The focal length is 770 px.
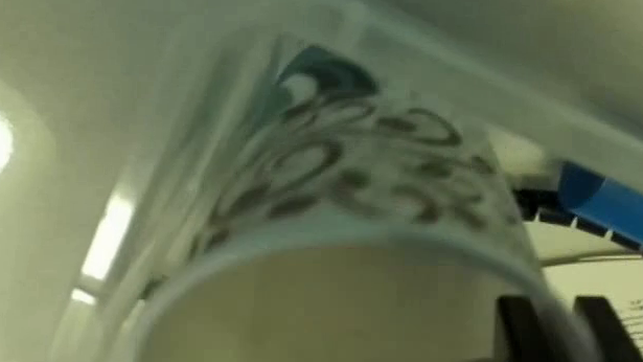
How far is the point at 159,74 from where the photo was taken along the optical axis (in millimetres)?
235

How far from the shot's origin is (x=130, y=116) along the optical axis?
24.3 cm

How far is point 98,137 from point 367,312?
102 mm

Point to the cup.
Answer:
[364,163]

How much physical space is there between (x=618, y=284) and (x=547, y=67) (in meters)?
0.082

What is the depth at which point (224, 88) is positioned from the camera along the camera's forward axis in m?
0.236

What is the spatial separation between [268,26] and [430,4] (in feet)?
0.152

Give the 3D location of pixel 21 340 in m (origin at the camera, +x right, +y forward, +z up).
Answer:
(-0.107, 0.287, -0.058)

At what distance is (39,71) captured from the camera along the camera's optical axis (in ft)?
0.777

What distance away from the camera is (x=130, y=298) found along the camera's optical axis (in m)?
0.276

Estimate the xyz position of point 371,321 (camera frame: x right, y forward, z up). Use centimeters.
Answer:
(1.3, 20.2, -3.8)

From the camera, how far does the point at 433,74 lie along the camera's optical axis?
22.9cm

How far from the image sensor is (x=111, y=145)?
0.248m

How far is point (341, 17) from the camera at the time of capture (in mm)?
223

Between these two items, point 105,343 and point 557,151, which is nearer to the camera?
point 557,151

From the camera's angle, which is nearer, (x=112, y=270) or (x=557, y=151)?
(x=557, y=151)

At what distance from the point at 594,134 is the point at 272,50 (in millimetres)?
103

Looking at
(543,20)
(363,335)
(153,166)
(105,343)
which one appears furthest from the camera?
(105,343)
